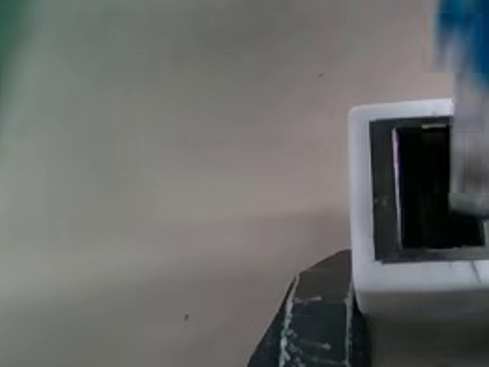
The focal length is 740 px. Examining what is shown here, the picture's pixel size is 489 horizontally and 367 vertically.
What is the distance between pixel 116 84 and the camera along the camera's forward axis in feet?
0.430

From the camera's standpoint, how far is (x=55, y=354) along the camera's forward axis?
0.107m

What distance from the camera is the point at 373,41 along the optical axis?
0.396 ft

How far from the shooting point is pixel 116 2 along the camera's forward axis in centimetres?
14.1

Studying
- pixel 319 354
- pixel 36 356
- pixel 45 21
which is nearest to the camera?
pixel 319 354

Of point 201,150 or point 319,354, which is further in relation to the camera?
point 201,150

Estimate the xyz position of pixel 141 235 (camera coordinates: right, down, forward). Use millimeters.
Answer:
(-15, 8, 114)

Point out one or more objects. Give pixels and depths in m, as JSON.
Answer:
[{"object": "white coupler", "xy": [441, 253], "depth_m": 0.072}]

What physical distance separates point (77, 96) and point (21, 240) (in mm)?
27

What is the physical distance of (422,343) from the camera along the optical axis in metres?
0.083

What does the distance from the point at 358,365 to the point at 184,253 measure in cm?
4.5

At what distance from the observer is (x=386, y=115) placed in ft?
0.270

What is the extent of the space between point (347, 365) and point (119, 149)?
0.067 meters

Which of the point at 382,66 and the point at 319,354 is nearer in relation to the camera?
the point at 319,354

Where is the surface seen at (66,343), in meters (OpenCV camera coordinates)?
(-0.025, 0.023, 0.108)

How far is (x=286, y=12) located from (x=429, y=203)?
58 millimetres

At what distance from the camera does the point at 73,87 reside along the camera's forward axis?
0.133 meters

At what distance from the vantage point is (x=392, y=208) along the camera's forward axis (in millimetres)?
76
